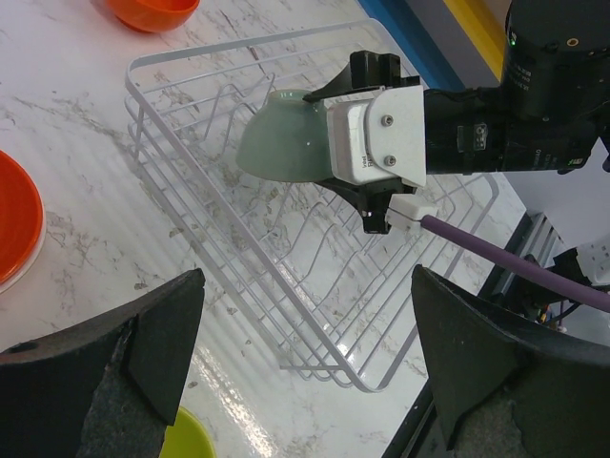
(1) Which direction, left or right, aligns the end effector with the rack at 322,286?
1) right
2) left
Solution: 1
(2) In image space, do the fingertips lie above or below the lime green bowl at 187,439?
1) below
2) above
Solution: 2
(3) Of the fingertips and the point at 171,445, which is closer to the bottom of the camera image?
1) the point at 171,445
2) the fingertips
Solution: 1
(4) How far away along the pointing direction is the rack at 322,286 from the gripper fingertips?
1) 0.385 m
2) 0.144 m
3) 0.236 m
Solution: 2
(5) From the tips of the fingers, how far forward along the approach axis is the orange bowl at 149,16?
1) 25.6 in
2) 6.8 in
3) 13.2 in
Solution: 3
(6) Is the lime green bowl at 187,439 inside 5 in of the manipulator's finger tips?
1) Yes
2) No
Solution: 2
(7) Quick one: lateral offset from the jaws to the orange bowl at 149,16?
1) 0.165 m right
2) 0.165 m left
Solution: 2
